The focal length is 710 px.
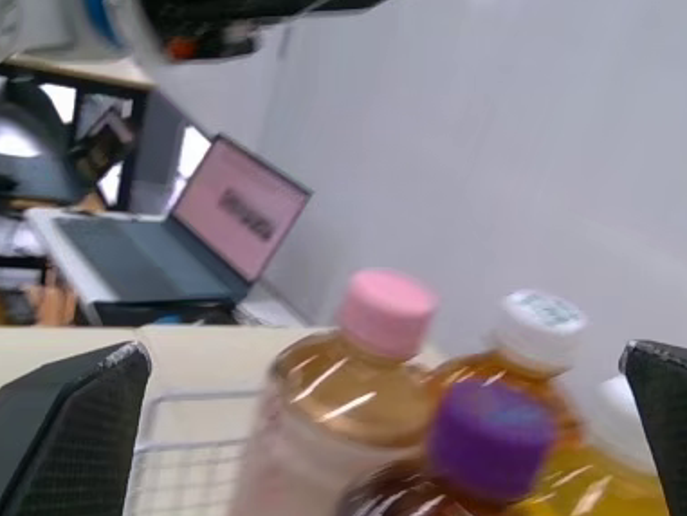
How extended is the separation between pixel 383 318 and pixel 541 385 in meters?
0.072

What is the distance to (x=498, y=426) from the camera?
6.92 inches

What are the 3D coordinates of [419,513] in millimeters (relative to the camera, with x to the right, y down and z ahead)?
(20, 68, 183)

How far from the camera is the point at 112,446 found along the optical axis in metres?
0.084

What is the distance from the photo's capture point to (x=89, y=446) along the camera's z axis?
77 millimetres

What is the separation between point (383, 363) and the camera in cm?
25.5

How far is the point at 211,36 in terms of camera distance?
0.356 m

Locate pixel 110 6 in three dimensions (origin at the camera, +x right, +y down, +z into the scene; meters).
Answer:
(-0.113, -0.121, 0.344)

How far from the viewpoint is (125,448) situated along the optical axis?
0.090 metres

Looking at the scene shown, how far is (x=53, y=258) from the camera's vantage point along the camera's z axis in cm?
114.1

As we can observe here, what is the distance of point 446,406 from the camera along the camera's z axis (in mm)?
187

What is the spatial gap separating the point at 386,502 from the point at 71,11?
0.297 m

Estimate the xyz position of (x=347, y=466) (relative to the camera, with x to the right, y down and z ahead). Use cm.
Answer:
(0.1, 7.5, 24.7)

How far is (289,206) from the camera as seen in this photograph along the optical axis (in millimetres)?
1237
